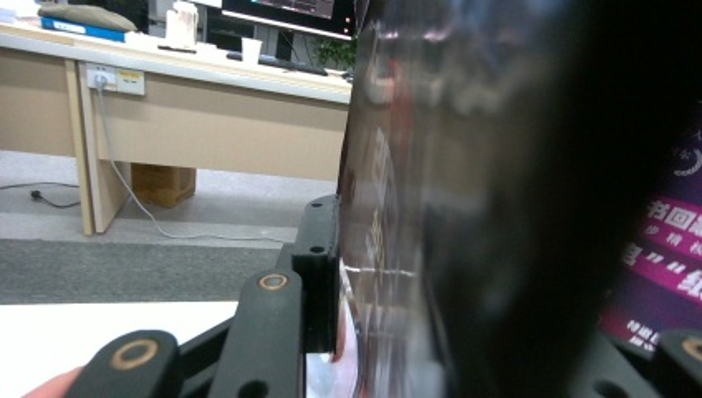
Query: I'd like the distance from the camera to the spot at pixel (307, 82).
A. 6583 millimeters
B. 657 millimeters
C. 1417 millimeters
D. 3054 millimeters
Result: C. 1417 millimeters
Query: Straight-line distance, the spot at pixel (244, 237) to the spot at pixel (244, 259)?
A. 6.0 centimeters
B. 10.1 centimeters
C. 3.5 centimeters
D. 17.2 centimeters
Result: D. 17.2 centimeters
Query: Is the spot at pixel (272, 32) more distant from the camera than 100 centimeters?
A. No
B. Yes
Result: B. Yes
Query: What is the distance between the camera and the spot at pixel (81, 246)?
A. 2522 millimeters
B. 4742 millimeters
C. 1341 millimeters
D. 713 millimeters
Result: C. 1341 millimeters
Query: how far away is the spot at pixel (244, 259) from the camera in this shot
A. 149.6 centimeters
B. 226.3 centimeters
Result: A. 149.6 centimeters
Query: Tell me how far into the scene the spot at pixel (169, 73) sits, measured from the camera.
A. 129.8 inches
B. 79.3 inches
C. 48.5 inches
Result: C. 48.5 inches
